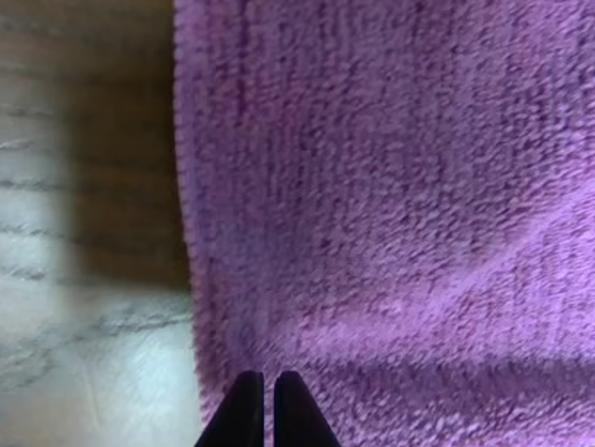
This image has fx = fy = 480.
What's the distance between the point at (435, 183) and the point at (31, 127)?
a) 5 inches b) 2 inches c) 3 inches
c

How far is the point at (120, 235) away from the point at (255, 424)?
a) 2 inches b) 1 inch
a

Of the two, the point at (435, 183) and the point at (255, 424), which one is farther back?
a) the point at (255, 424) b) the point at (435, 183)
b

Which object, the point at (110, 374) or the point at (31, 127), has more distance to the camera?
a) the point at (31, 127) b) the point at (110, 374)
b

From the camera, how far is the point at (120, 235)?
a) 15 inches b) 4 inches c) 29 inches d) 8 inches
b

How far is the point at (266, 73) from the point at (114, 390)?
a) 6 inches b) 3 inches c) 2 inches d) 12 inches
b

